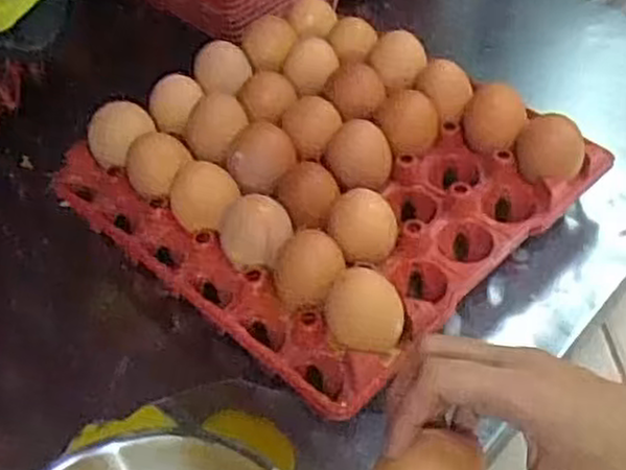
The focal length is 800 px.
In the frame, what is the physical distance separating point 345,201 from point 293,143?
7.4 centimetres

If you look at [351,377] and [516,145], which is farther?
[516,145]

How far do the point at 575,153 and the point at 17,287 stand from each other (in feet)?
1.473

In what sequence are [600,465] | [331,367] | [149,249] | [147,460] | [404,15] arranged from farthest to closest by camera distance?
1. [404,15]
2. [149,249]
3. [331,367]
4. [147,460]
5. [600,465]

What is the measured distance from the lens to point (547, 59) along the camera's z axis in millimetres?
715

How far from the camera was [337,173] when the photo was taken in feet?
1.785

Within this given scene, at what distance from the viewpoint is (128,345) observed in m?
0.711

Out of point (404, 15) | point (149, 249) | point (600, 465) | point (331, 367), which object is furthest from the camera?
point (404, 15)

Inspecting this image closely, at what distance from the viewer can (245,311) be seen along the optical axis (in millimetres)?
485

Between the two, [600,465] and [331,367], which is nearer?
[600,465]

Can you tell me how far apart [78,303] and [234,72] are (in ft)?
0.799

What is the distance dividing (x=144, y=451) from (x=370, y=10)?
0.537 m

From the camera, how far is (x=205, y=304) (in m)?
0.489

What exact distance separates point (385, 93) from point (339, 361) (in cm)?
21.5

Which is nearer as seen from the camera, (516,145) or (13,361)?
(516,145)

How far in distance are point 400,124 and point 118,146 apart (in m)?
0.199

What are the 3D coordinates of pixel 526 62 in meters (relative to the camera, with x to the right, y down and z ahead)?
(0.193, -0.157, 0.713)

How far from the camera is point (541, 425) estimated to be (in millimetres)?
348

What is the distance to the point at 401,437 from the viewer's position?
36.2cm

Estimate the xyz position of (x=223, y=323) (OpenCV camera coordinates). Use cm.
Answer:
(-5.4, 5.3, 48.7)

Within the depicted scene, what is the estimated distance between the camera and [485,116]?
54.8 centimetres

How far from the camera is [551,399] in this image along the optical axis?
0.353 metres

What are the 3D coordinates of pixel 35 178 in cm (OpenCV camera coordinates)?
(-22.6, -4.6, 67.3)
